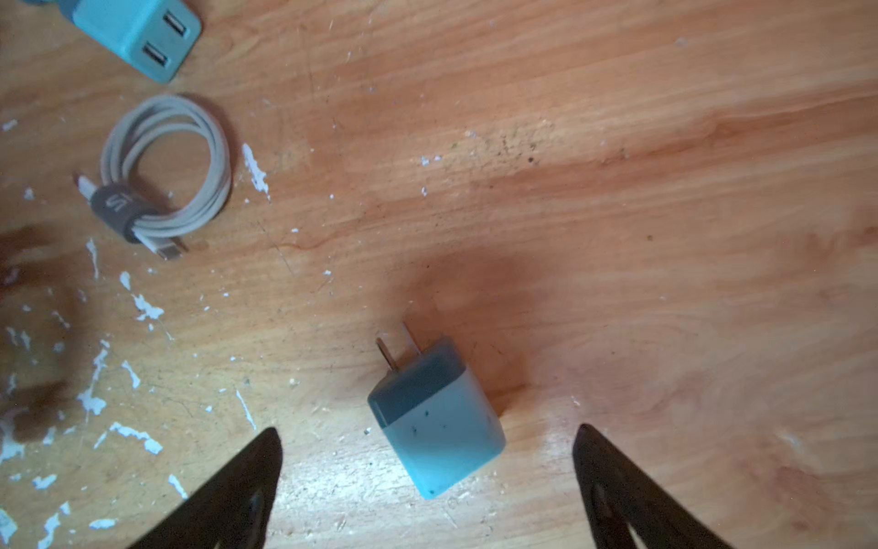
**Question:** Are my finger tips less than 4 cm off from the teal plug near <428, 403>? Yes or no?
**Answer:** yes

